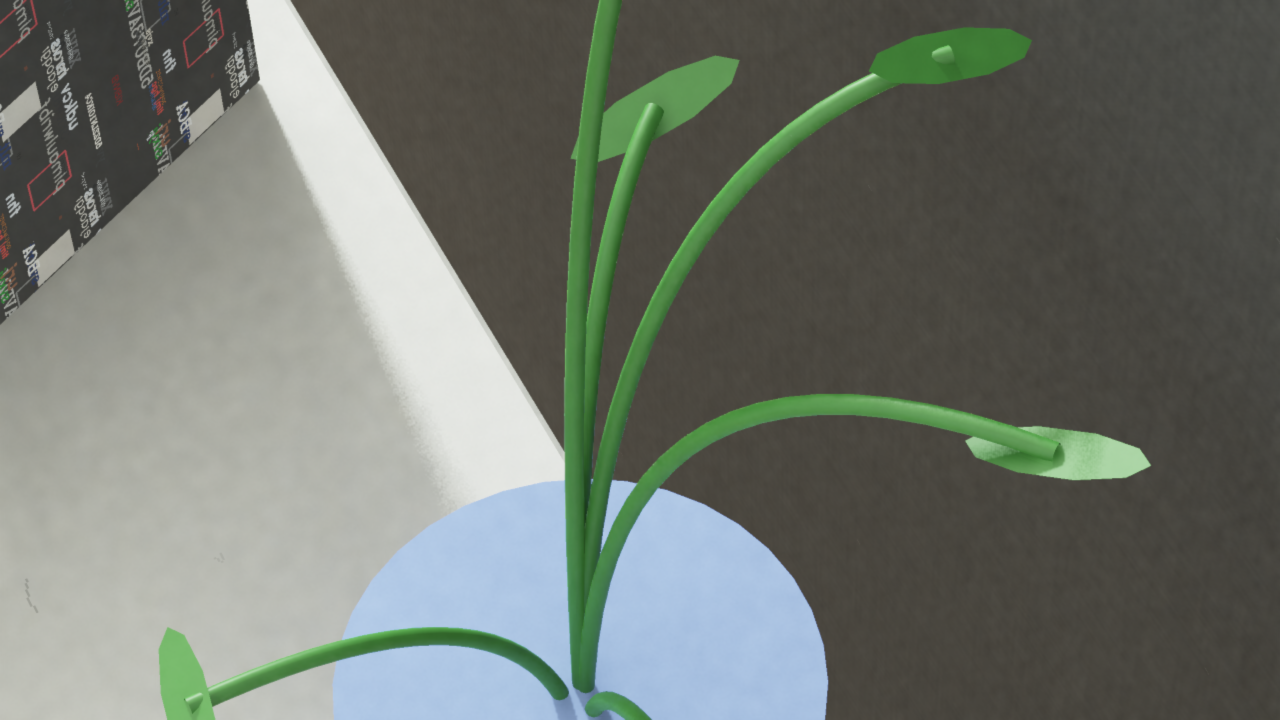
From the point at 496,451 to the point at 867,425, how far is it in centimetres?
29.3

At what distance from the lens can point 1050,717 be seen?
1250 millimetres

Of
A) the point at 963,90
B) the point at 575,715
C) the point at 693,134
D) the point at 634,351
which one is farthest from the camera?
the point at 693,134

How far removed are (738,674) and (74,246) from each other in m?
0.280

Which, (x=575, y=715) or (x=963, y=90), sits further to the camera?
(x=963, y=90)

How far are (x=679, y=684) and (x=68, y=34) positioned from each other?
26.1 centimetres

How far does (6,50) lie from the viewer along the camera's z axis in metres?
1.001

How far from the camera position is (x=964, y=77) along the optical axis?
0.743 m

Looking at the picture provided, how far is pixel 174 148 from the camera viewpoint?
109.2 cm

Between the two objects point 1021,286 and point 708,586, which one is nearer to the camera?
point 708,586

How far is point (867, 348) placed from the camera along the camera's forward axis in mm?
1275

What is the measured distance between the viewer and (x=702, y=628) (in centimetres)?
88.6

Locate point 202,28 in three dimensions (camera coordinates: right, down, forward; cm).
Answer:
(-11.8, -8.9, 107.3)

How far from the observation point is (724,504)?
1512 millimetres

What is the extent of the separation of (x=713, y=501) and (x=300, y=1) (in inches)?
17.43

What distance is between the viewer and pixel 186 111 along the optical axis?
108.7cm

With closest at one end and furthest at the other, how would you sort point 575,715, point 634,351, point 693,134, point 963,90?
point 634,351, point 575,715, point 963,90, point 693,134

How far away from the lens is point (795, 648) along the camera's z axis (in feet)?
2.895

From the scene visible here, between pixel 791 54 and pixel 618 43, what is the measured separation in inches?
7.07

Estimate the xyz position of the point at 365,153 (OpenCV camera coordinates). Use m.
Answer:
(-0.075, -0.057, 1.096)

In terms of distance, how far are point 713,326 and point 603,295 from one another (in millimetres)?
633

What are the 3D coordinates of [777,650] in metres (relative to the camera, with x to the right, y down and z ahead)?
(0.030, 0.064, 0.882)

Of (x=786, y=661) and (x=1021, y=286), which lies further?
(x=1021, y=286)
